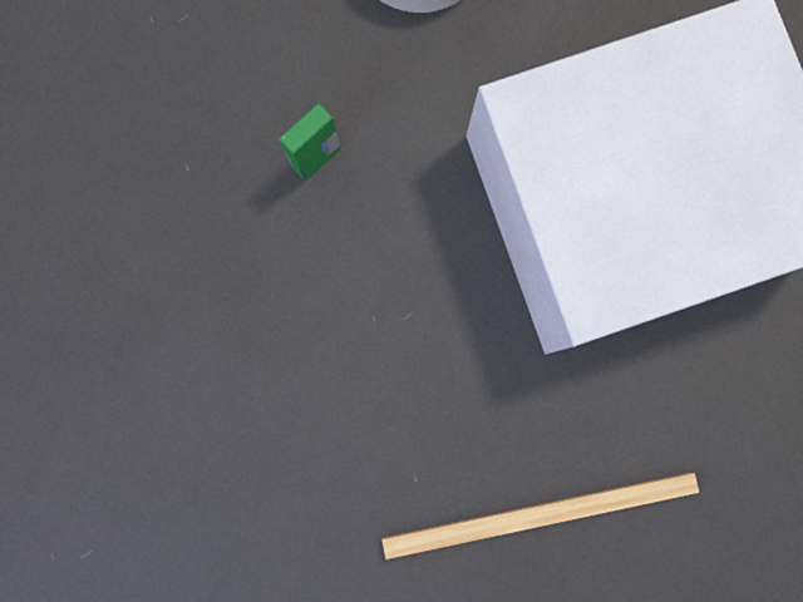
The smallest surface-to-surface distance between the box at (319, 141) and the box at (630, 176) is 8cm.
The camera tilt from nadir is 6°.
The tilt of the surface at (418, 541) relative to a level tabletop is 0°.
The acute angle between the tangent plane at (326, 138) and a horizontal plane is 90°.
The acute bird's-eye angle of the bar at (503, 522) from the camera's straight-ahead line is 77°.
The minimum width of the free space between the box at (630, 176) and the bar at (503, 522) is 8cm.
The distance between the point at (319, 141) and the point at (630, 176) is 17cm.
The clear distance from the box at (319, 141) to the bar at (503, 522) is 21cm.
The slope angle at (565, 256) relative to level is 0°.
